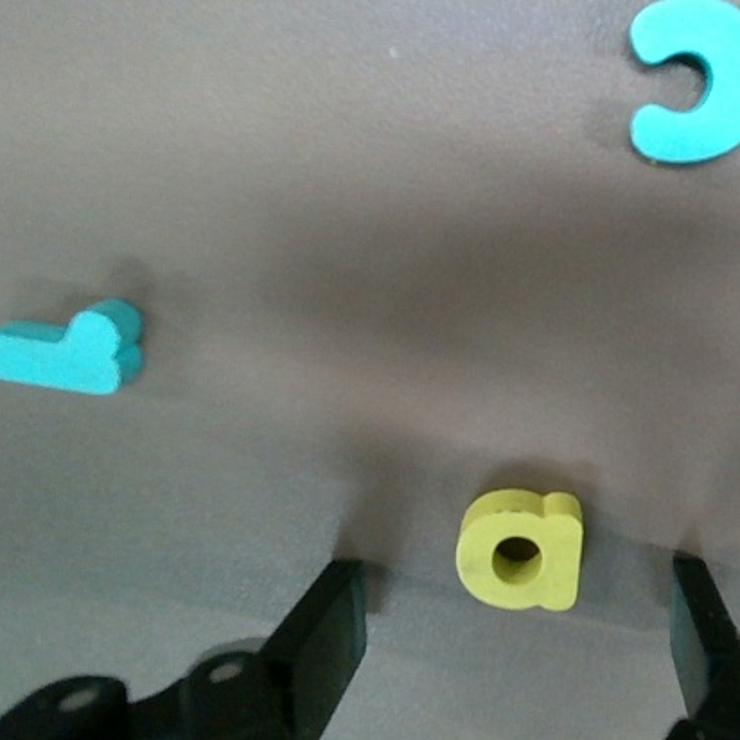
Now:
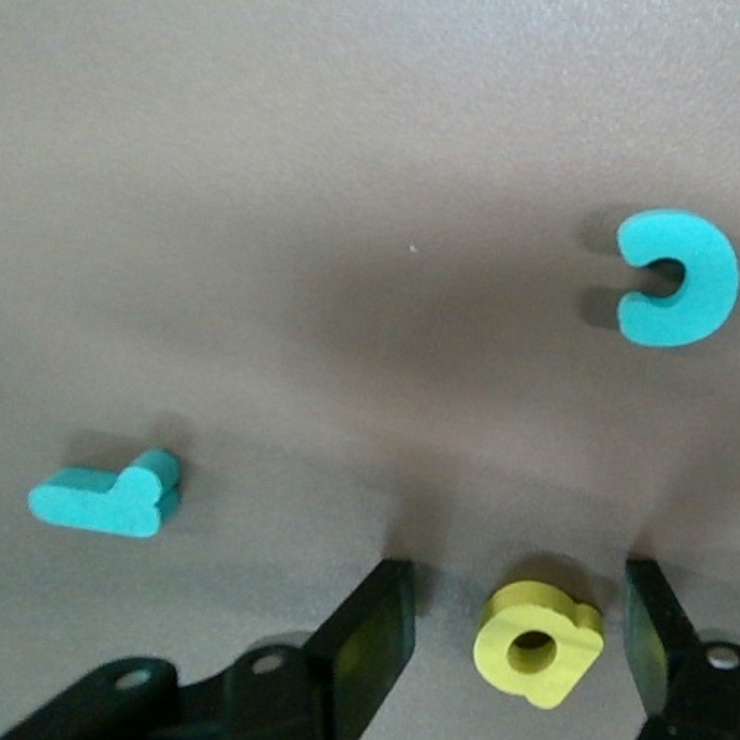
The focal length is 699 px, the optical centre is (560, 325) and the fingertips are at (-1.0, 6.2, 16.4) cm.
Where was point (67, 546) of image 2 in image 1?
[19, 407]
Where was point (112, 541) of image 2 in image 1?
[67, 399]
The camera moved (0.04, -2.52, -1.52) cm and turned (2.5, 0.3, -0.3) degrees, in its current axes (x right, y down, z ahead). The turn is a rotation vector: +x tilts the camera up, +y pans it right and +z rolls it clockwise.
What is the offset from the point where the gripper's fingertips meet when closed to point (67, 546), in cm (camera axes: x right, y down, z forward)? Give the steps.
Same point in image 1: (19, 407)
Lens distortion: small
With the camera's turn undone = (19, 407) rotated by (-2.5, -0.3, 0.3) degrees = (9, 436)
Parallax in y = 436 - 546 = -110 px
Pixels from centre = 436 - 325 = 111 px
Depth = (focal length * move down - pixels from centre * move ahead) / parallax = (699 * (-2.52) - 111 * (-1.52)) / (-110) = (-1761.48 - (-168.72)) / (-110) = -1592.76 / (-110) = 14.5 cm
Right of the camera ≈ -10.4 cm
Down from the camera ≈ 4.7 cm
From the fingertips = (right, down, depth) - fingertips = (-10.4, 4.7, 14.5) - (-1.0, 6.2, 16.4) = (-9.4, -1.5, -1.9) cm
Would closing now pinch that exact spot? no
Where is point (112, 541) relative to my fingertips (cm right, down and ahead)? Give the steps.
Same point in image 1: (67, 399)
Lens distortion: small
With the camera's turn undone = (67, 399) rotated by (-2.5, -0.3, 0.3) degrees = (58, 428)
Parallax in y = 428 - 541 = -113 px
Pixels from centre = 428 - 325 = 103 px
Depth = (focal length * move down - pixels from centre * move ahead) / parallax = (699 * (-2.52) - 103 * (-1.52)) / (-113) = (-1761.48 - (-156.56)) / (-113) = -1604.92 / (-113) = 14.2 cm
Right of the camera = (x - centre x) * depth / focal length = (112 - 560) * 14.2 / 699 = -9.1 cm
Down from the camera = (y - centre y) * depth / focal length = (541 - 325) * 14.2 / 699 = 4.4 cm
From the fingertips = (right, down, depth) - fingertips = (-9.1, 4.4, 14.2) - (-1.0, 6.2, 16.4) = (-8.1, -1.8, -2.2) cm
Would closing now pinch that exact spot? no
